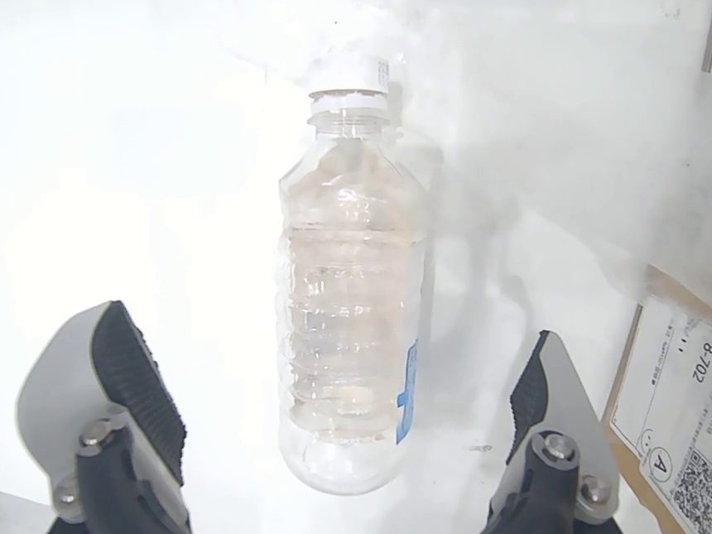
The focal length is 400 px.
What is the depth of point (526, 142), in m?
0.17
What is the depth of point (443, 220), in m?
0.19
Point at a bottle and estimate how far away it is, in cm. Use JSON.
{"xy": [353, 240], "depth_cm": 14.1}
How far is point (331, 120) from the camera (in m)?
0.14
